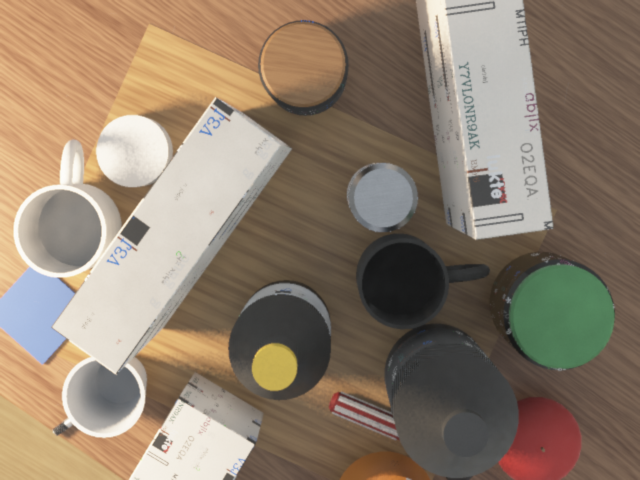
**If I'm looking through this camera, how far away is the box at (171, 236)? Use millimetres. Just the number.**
1100

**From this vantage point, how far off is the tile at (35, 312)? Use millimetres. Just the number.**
1405

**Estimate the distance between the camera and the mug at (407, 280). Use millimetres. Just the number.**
1402

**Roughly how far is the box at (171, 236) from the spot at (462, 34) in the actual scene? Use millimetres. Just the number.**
237

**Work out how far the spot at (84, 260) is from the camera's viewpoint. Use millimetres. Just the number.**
1403

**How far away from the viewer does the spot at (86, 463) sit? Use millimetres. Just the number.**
2189

